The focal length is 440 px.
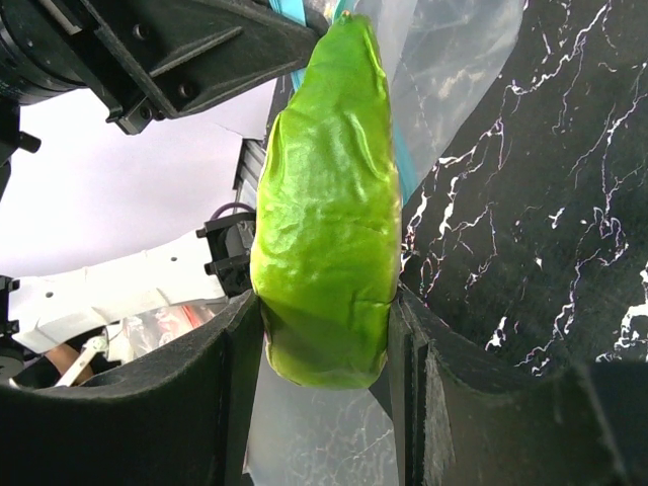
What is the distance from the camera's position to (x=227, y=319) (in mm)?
112

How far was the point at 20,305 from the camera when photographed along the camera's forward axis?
435mm

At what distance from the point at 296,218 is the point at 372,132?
3.2cm

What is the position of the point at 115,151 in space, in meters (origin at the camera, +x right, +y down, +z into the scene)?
(-0.314, -0.138, 0.682)

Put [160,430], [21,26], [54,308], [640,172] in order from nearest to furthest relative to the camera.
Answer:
[160,430], [21,26], [640,172], [54,308]

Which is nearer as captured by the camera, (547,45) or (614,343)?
(614,343)

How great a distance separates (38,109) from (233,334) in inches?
25.45

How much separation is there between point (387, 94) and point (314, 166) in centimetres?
3.1

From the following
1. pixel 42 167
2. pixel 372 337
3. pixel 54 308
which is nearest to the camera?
pixel 372 337

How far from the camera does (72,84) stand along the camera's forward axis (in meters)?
0.231

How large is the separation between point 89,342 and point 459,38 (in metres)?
0.520

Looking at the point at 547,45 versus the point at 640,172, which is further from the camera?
the point at 547,45

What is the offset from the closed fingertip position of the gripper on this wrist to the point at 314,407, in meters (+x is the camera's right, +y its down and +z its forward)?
(-0.013, 0.200, 0.432)

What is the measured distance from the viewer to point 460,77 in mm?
378

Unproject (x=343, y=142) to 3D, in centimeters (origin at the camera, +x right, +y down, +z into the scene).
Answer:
(0.6, -2.8, 12.3)

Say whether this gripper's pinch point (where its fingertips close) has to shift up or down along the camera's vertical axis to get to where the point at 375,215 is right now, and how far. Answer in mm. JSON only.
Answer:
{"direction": "up", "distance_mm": 26}

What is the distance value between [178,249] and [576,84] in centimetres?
38.4

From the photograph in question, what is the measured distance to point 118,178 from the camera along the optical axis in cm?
70.6

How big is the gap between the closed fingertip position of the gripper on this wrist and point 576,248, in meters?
0.222

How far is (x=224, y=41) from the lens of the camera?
190 millimetres

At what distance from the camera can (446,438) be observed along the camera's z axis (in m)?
0.069

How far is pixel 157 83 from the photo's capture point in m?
0.203

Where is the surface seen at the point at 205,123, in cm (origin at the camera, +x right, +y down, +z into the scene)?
(-19.2, -19.5, 72.7)

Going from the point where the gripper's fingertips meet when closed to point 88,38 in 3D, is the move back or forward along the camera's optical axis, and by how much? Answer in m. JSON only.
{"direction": "forward", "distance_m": 0.047}

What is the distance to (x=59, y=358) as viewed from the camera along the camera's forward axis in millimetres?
518

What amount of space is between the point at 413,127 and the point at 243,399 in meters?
0.364
